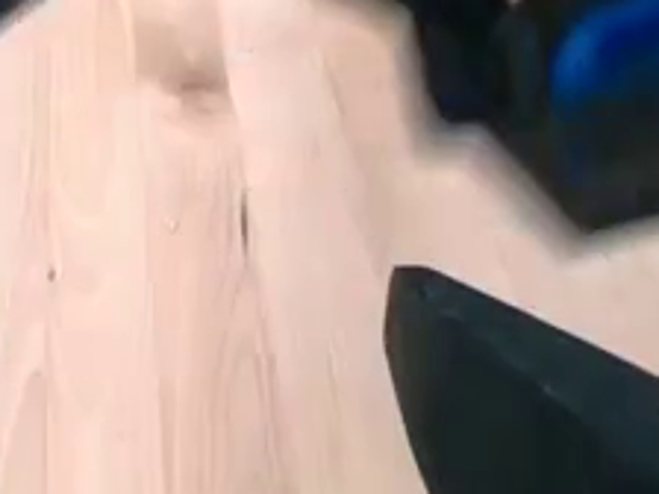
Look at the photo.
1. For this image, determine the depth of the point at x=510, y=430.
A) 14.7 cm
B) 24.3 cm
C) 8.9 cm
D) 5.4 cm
C)
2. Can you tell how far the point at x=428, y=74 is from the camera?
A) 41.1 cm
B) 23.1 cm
B)
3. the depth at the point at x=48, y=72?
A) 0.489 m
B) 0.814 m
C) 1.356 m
A)
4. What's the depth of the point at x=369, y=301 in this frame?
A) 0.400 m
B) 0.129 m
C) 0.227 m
A)
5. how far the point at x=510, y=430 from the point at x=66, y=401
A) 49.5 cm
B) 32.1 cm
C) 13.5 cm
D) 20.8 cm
B)
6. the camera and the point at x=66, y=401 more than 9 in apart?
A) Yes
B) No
A)
